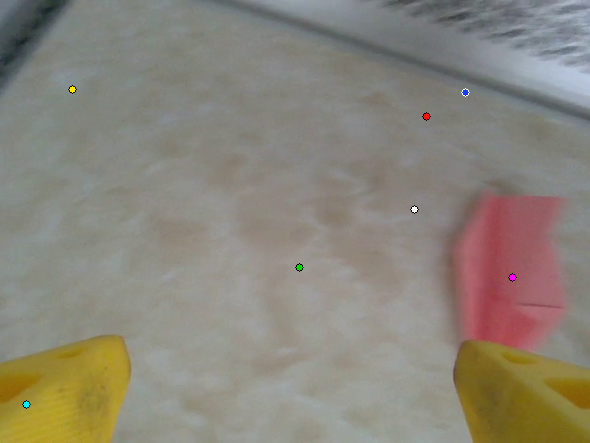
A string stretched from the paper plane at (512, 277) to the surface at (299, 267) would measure 0.20 metres.
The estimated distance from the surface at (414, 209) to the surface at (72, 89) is 0.37 metres.
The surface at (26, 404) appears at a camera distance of 0.06 metres.
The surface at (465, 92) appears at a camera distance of 0.42 metres.
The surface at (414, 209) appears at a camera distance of 0.36 metres.
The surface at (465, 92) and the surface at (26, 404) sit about 0.47 metres from each other.
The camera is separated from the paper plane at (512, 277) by 0.34 metres.
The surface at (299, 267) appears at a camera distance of 0.33 metres.
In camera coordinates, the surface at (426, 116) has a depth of 0.40 metres.
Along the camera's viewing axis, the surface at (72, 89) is 0.37 metres out.
